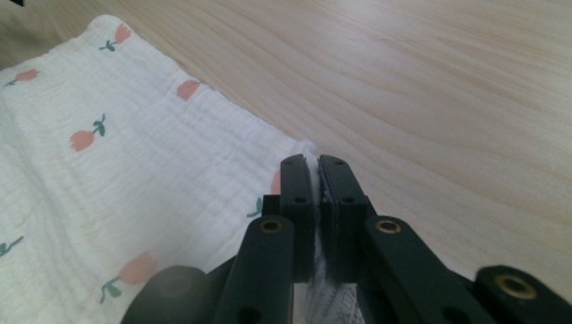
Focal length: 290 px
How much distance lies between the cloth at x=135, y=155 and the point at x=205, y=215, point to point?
Just about 0.062 meters.
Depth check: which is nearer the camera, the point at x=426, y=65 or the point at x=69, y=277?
That's the point at x=69, y=277.
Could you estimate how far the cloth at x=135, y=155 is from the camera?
Around 0.169 meters.
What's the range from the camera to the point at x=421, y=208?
Close to 0.126 meters.
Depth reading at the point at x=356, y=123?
Approximately 0.153 meters.
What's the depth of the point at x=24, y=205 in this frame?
That's 0.165 meters.
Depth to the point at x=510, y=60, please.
It's roughly 0.156 meters from the lens.
